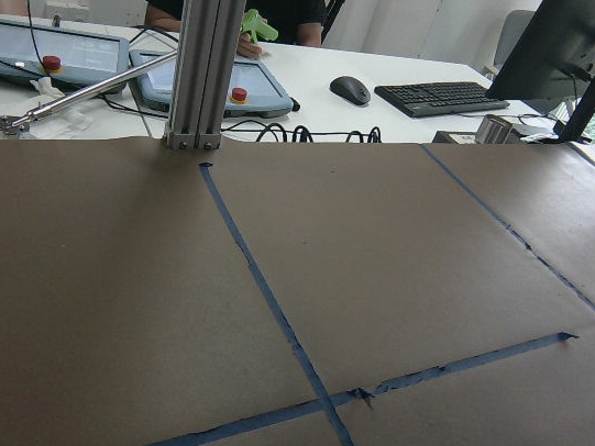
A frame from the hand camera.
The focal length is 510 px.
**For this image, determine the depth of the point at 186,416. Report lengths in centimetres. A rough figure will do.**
37

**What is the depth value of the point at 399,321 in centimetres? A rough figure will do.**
51

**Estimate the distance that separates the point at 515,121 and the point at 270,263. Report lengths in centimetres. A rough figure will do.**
110

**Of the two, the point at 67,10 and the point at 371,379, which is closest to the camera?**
point at 371,379

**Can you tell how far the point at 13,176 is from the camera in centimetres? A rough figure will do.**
53

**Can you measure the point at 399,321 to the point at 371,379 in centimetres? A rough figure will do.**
9

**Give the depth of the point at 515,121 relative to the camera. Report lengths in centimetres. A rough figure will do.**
138

